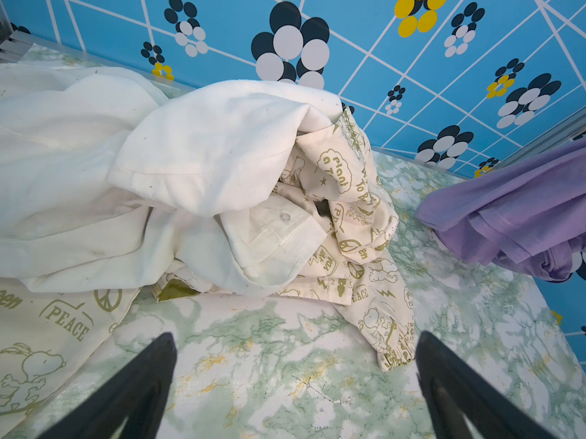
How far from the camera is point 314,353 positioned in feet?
1.105

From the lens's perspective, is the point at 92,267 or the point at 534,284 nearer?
the point at 92,267

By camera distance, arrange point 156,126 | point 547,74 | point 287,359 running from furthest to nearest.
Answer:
point 547,74 → point 287,359 → point 156,126

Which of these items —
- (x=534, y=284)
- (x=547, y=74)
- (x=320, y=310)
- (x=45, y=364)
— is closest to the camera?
(x=45, y=364)

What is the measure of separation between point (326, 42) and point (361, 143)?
27.1cm

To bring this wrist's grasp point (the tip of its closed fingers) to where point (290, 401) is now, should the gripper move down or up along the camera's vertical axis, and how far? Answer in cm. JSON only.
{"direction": "down", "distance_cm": 15.4}

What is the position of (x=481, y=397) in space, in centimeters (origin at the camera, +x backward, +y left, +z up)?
(-6.7, -4.9, -4.3)

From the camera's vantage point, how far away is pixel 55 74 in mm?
267

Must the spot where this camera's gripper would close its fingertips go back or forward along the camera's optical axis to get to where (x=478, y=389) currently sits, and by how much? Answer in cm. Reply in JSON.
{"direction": "back", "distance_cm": 2.7}

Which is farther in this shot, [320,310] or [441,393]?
[320,310]

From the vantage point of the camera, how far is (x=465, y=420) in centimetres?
7.9

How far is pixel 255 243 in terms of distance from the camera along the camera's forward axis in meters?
0.247

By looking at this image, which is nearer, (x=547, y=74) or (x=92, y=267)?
(x=92, y=267)

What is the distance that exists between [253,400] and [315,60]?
20.66 inches

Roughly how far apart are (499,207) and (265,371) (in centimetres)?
41.3

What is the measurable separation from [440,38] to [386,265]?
41.3cm

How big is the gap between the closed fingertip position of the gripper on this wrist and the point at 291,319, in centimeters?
26.1

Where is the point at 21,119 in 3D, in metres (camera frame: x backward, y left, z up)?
(-0.189, 0.214, 0.074)

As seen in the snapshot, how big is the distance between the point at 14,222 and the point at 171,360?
204 millimetres

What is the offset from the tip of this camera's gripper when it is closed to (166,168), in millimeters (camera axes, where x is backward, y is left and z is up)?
(-94, 98, 84)

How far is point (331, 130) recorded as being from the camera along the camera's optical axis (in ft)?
0.782

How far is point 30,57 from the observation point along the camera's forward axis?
36.7 centimetres

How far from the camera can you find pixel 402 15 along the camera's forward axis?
41.8 cm

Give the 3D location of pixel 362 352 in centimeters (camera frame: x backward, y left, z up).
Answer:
(-36.4, -10.0, -17.8)

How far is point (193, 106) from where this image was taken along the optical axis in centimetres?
21.1

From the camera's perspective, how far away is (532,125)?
64.4cm
